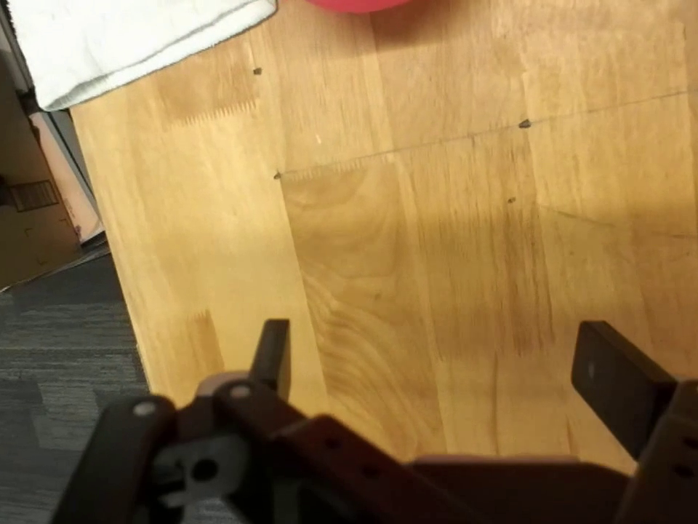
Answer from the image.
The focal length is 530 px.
In the depth comparison of pixel (35, 257) and pixel (489, 247), the closer one is pixel (489, 247).
Seen from the camera, pixel (181, 290) lies at a depth of 391 millimetres.
The distance separating pixel (35, 257) and pixel (181, 290) is roughly 483 millimetres.
Seen from the camera, pixel (497, 150) lies at a depth of 308 millimetres.
Pixel (105, 283) lies at roughly 1566 millimetres from the camera.
